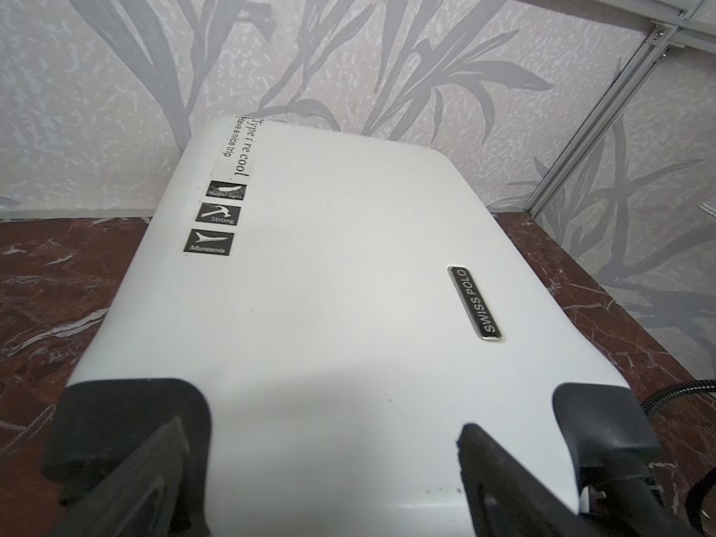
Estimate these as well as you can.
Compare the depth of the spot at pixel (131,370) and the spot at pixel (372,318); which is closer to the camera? The spot at pixel (131,370) is closer to the camera.
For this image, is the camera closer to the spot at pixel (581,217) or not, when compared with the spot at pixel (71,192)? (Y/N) N
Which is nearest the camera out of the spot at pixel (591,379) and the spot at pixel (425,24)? The spot at pixel (591,379) is closest.
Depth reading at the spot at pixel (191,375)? The spot at pixel (191,375) sits about 13.4 cm away.
